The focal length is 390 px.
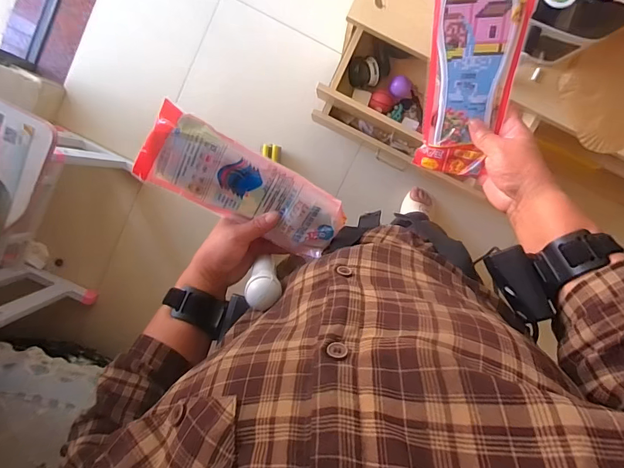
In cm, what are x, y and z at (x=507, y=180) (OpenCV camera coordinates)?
(19.2, -5.2, 38.2)

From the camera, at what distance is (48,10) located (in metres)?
1.335

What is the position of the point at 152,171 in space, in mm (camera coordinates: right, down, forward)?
(-176, -69, 429)

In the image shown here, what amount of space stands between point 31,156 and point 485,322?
0.764 m

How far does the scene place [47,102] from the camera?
4.245ft

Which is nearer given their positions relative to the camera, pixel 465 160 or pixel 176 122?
pixel 176 122

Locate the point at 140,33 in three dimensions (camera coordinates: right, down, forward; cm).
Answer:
(-69.8, -81.4, 158.4)

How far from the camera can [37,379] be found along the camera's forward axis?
1085mm

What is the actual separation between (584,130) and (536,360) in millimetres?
846

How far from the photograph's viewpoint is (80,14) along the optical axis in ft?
4.325

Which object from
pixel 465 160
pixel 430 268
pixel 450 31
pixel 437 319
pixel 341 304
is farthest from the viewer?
pixel 465 160

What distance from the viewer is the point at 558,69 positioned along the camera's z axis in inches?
33.54

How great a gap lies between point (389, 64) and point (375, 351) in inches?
36.48

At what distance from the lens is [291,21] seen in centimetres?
133.6

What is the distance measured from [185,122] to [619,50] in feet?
3.043

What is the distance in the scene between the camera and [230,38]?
1348 mm

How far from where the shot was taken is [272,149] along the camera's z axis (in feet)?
4.129

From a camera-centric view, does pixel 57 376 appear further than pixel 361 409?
Yes

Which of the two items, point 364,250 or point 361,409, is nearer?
point 361,409

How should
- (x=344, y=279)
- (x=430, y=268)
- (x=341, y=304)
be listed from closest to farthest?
(x=341, y=304)
(x=344, y=279)
(x=430, y=268)

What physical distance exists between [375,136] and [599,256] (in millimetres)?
899

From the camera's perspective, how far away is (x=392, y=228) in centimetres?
47.3

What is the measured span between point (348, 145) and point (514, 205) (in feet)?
3.701
